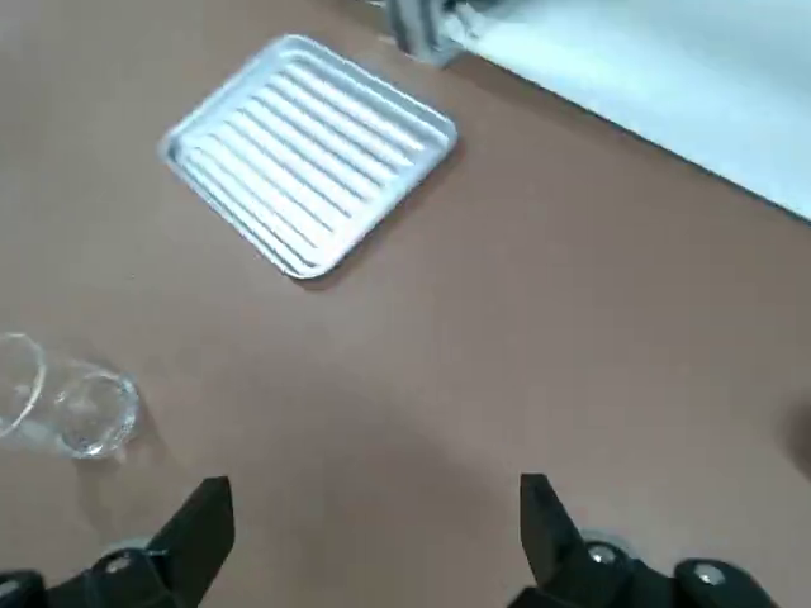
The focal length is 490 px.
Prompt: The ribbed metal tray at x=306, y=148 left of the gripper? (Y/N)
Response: Y

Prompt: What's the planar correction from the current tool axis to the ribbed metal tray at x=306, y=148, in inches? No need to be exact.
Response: Move the gripper 4 inches left and 7 inches up.

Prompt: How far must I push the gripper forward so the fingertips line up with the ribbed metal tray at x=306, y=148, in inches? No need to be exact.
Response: 13 inches more.

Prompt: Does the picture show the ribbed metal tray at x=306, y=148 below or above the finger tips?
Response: The ribbed metal tray at x=306, y=148 appears above the finger tips in the picture.

